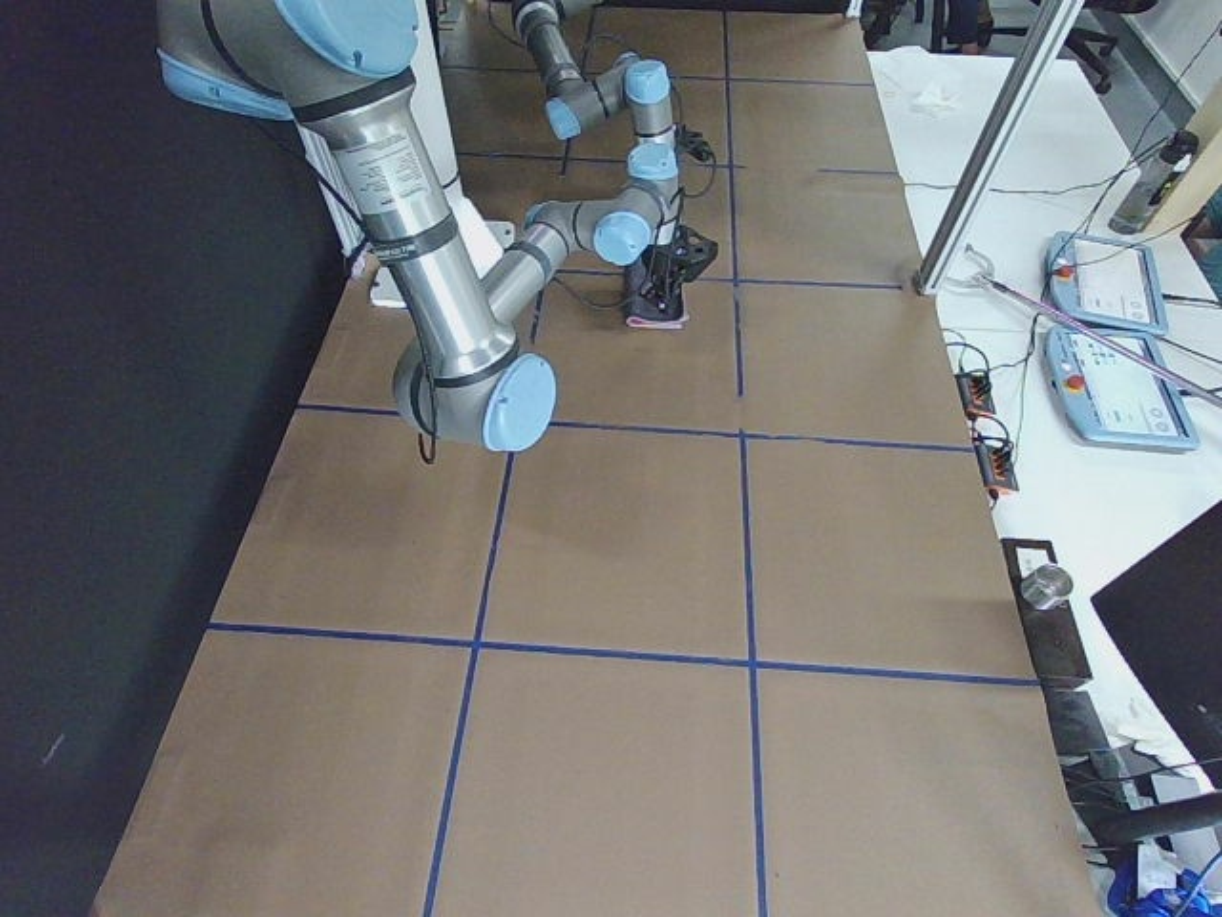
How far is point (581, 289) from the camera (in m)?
1.45
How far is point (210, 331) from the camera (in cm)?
112.9
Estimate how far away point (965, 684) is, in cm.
98.7
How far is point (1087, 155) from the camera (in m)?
1.90
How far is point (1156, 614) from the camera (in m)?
0.90
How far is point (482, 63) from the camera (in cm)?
196.2
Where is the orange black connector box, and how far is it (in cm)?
(974, 388), 137.7 cm
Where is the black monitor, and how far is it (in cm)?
(1161, 616), 89.0 cm
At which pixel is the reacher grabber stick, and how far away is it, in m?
(986, 277), 1.599 m
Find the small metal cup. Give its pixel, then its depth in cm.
(1045, 587), 107.8 cm
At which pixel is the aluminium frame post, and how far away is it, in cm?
(1043, 29), 102.0 cm
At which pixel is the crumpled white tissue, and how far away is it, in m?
(930, 102), 2.038 m
